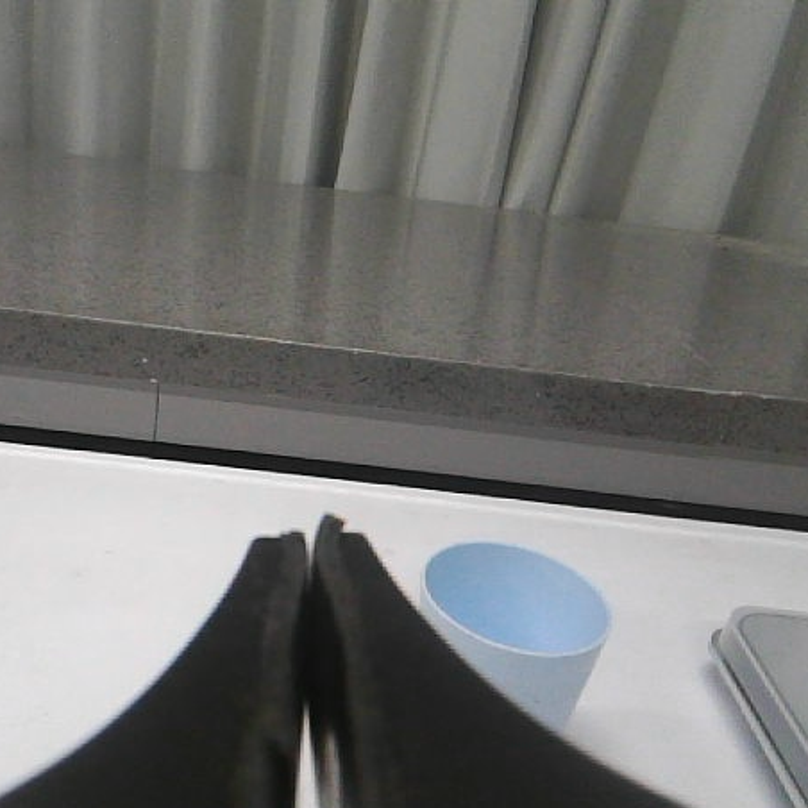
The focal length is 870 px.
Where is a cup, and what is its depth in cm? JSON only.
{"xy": [517, 612], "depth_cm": 39.8}
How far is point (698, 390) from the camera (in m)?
0.566
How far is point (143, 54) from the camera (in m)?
1.125
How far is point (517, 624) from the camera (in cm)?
39.8
